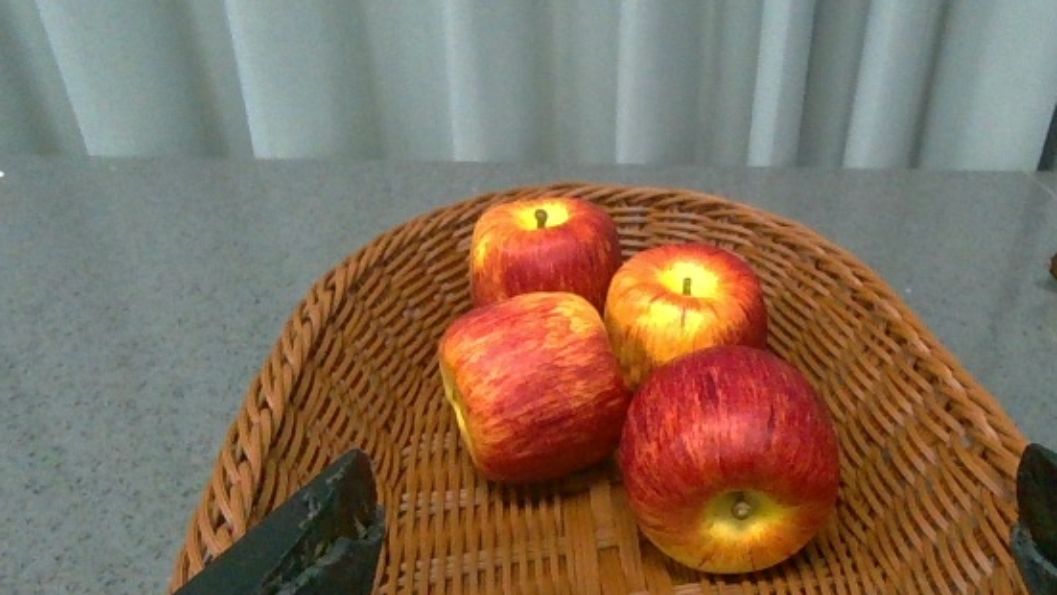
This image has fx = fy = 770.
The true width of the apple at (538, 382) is 2 in.
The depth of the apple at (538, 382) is 10 in.
